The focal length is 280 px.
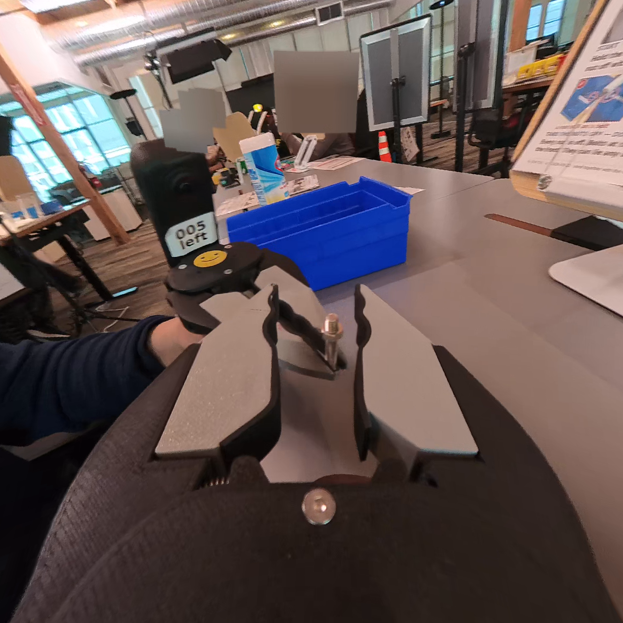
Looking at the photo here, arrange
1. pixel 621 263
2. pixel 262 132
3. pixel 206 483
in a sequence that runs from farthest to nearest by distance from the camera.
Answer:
1. pixel 262 132
2. pixel 621 263
3. pixel 206 483

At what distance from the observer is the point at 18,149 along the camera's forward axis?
4.592m

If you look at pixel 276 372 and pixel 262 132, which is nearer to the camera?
pixel 276 372

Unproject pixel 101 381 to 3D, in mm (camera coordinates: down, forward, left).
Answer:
(78, 320, 233)

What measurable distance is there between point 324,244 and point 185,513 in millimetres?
369

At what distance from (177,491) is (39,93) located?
7.047 m

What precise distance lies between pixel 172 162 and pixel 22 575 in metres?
0.357

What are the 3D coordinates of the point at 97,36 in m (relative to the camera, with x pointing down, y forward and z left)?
(-4.229, 4.412, 3.258)

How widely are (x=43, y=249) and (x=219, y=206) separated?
518.1 cm

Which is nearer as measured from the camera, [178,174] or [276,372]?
[276,372]

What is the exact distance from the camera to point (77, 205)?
2.172 m

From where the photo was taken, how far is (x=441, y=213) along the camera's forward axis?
567 mm

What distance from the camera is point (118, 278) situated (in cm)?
331.9

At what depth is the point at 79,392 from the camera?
31.9 centimetres

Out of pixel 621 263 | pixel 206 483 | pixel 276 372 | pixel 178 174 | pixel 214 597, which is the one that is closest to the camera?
pixel 214 597

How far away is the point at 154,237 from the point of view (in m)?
4.489

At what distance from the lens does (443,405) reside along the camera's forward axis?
72 mm

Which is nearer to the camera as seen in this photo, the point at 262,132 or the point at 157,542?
the point at 157,542

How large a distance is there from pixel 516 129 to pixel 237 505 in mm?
3101

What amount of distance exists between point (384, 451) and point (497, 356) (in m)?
0.248

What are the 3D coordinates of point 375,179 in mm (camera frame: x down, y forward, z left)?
(-444, 935, -219)

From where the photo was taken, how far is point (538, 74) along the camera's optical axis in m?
2.178

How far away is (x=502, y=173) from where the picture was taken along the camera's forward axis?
2624mm
